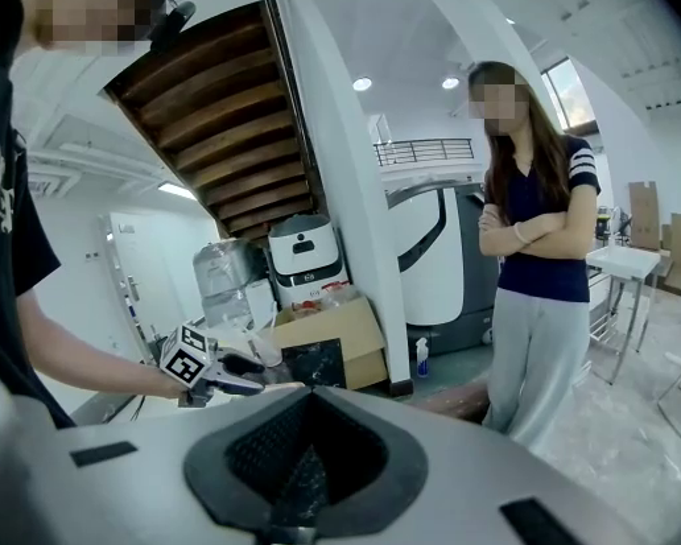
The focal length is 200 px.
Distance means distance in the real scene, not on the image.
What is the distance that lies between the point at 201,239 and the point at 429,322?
4560mm

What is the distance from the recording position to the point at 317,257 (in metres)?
1.50

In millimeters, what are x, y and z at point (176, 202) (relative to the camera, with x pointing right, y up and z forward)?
(-3138, 1459, 3061)

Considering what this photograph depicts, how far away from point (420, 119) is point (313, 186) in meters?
5.54

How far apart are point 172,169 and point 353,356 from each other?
7.252ft

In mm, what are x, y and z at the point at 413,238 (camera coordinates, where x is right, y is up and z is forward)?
(423, 201, 1135)

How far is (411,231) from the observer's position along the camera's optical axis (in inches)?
44.71

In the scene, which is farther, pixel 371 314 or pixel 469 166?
pixel 469 166

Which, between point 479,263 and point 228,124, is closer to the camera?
point 479,263

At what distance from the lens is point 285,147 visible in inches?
69.24

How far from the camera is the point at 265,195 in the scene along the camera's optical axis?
2233 millimetres

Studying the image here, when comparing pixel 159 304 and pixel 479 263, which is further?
pixel 159 304

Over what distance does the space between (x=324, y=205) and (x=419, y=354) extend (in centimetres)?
215.3

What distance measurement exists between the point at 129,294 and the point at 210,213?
1.54 metres

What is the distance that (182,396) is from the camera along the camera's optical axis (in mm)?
258

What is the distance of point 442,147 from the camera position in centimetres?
572.1

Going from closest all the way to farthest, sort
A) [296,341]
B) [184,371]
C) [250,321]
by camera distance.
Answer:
[184,371] → [296,341] → [250,321]

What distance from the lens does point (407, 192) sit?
1.15m

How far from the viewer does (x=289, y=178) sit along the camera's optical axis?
209.3 centimetres

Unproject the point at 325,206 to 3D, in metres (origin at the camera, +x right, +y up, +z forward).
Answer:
(-0.190, 0.877, 2.595)

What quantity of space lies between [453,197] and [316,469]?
1.31 m

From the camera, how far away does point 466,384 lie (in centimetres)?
92.7

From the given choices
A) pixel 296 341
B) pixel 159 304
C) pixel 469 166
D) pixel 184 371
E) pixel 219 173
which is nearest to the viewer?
pixel 184 371
